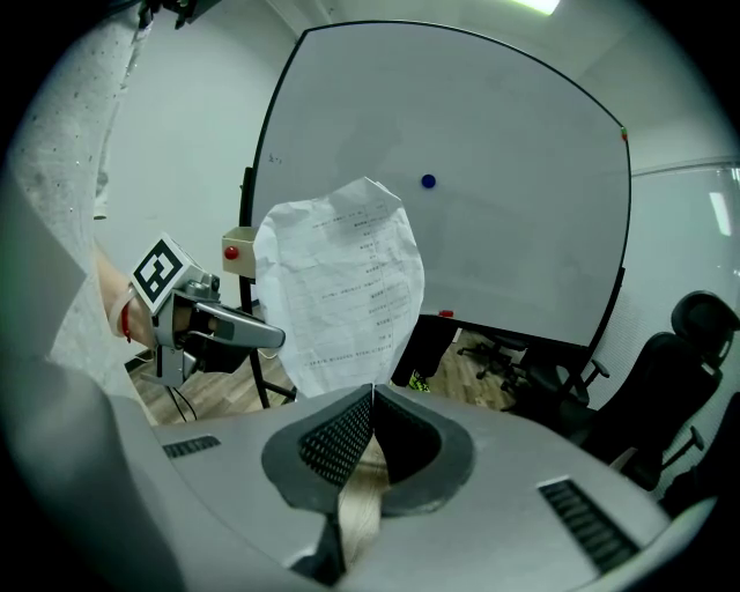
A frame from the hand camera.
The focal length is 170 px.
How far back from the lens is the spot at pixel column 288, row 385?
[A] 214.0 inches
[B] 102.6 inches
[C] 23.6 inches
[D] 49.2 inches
[D] 49.2 inches
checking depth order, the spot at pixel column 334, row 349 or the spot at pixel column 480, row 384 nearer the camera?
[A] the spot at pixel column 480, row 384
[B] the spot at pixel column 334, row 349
[B] the spot at pixel column 334, row 349
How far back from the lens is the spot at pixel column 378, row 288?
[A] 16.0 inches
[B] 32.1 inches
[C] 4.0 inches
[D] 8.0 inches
[D] 8.0 inches
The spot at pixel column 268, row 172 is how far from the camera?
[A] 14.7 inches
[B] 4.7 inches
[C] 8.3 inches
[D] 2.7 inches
[A] 14.7 inches
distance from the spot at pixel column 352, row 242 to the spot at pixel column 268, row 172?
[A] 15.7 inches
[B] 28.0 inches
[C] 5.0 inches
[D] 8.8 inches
[A] 15.7 inches
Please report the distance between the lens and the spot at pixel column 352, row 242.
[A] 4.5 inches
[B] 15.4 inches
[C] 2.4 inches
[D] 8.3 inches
[D] 8.3 inches
